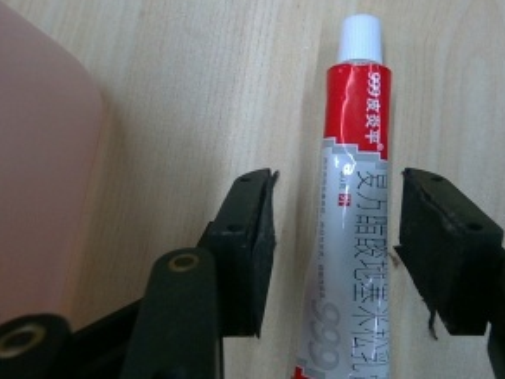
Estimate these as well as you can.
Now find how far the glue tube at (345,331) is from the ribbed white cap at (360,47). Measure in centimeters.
9 centimeters
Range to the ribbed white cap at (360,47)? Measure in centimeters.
12 centimeters
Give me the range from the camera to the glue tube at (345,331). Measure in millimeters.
108 millimeters
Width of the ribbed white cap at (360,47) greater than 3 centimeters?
no
